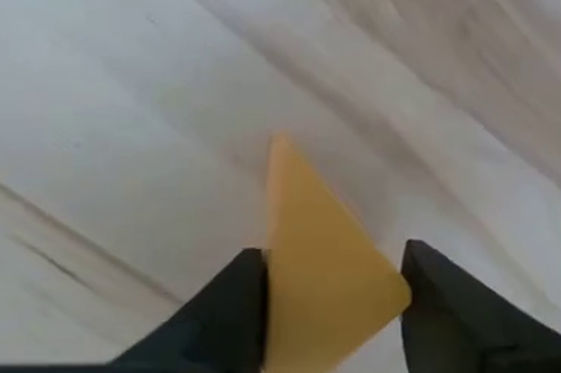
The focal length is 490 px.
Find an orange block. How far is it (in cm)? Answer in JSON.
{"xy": [321, 281], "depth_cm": 9.4}
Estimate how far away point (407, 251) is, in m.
0.103
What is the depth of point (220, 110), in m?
0.113
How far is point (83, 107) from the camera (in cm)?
11.1
